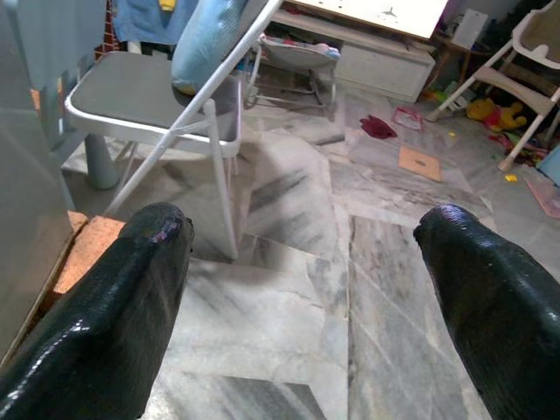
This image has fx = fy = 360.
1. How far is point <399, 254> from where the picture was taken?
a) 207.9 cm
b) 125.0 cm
b
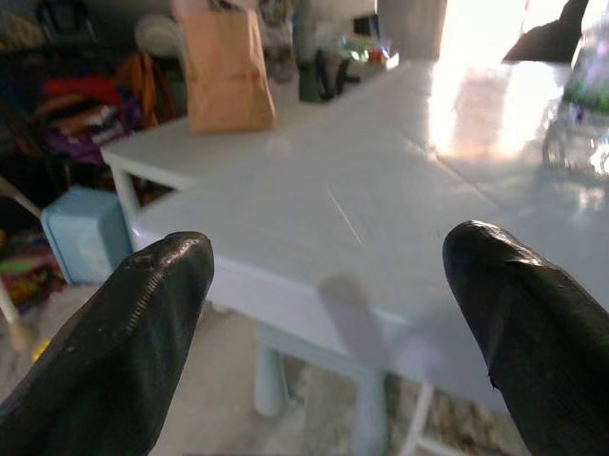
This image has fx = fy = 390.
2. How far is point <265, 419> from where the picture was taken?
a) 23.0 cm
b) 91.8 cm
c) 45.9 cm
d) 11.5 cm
b
